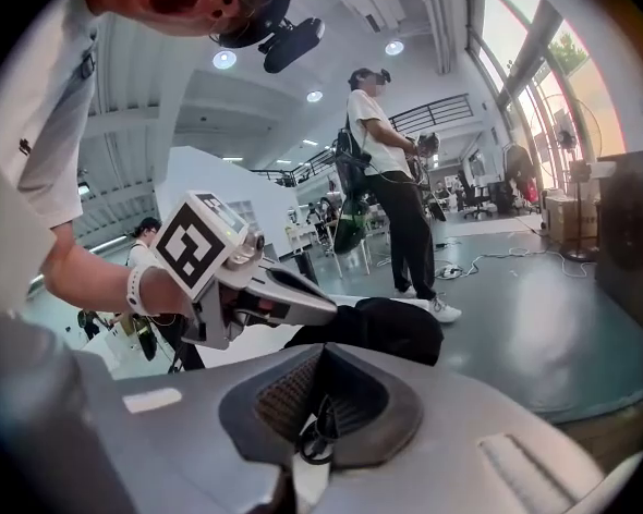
In this picture, how far from the camera is pixel (355, 291)?

1.58 meters.

In this picture, how far from the camera is pixel (331, 108)?

5.45 meters.

In this picture, how far from the camera is pixel (368, 284)?

1.62 meters.

In this picture, how far from the camera is pixel (398, 185)?

0.76 meters.

